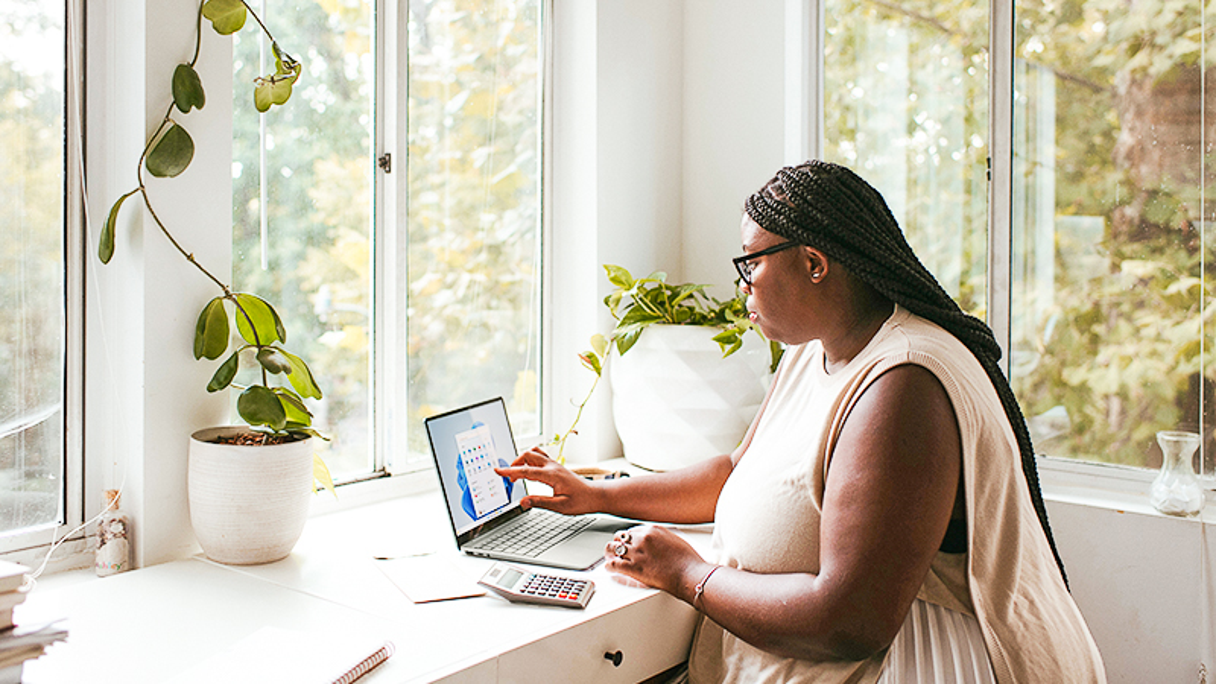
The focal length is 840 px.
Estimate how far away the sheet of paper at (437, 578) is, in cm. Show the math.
Edge pixels: (375, 559), (485, 592)
Physical span ≈ 18.1 cm
Span in pixels = √((485 - 375)² + (592 - 559)²) = 115 px
Distance = focal length · physical span / span in pixels = 840 · 18.1 / 115 = 132.2 cm
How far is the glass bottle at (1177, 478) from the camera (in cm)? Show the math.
Edge pixels: (1178, 431), (1177, 516)
Physical span ≈ 16.5 cm
Span in pixels = √((1178 - 1177)² + (516 - 431)²) = 85 px
Distance = focal length · physical span / span in pixels = 840 · 16.5 / 85 = 163.1 cm
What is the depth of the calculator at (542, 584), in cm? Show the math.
Edge pixels: (480, 578), (590, 599)
Physical span ≈ 16.6 cm
Span in pixels = √((590 - 480)² + (599 - 578)²) = 112 px
Distance = focal length · physical span / span in pixels = 840 · 16.6 / 112 = 124.5 cm
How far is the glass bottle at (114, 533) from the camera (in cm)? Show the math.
Edge pixels: (112, 489), (112, 574)
Physical span ≈ 13.7 cm
Span in pixels = 574 - 489 = 85 px
Distance = focal length · physical span / span in pixels = 840 · 13.7 / 85 = 135.4 cm
